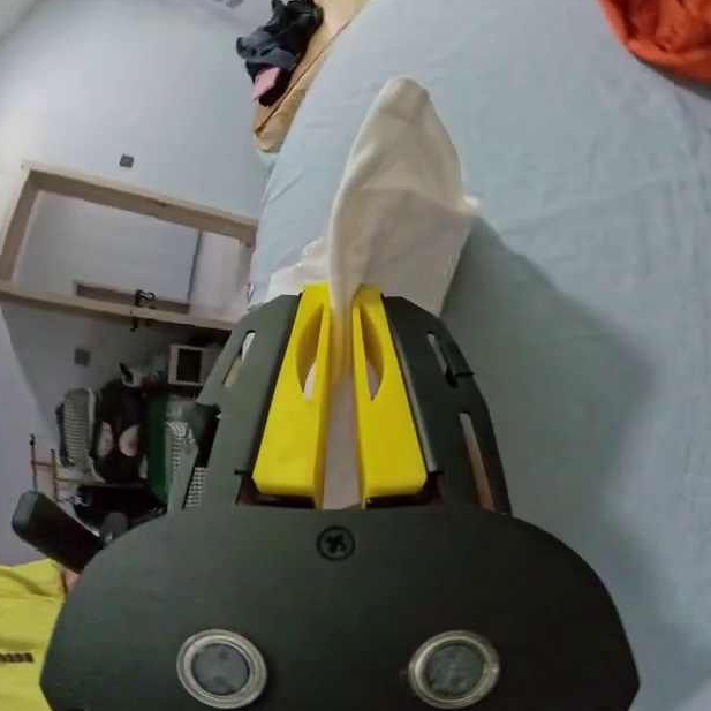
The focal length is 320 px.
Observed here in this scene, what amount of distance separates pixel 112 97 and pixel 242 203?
1.739 metres

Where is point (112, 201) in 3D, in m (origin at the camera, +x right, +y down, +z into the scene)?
(-2.219, -1.310, 2.182)

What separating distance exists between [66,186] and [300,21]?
239.7cm

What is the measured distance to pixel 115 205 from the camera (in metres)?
2.260

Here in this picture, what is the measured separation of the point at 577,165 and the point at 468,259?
18.5cm

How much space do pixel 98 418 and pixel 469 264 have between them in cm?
236.6

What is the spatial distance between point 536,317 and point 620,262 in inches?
4.30

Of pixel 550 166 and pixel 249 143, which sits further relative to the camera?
pixel 249 143

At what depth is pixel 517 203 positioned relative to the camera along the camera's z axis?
1.119 ft

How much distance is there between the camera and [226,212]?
2.788m

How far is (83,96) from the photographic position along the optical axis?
1615mm

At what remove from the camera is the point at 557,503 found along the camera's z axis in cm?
28.9

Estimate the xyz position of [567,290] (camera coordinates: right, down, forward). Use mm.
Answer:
(225, -60, 295)

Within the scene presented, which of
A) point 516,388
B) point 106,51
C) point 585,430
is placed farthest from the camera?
point 106,51

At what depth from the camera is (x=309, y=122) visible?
0.795m

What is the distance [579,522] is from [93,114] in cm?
375.2

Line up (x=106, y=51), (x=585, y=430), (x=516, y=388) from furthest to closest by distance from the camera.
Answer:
1. (x=106, y=51)
2. (x=516, y=388)
3. (x=585, y=430)

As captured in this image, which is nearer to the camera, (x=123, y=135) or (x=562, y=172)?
(x=562, y=172)

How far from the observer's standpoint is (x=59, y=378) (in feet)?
6.241

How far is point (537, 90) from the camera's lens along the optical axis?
0.300 m

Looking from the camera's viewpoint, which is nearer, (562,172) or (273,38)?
(562,172)

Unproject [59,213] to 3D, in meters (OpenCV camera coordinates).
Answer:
(-2.819, -1.207, 2.050)

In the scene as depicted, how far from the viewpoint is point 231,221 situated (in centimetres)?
286.0
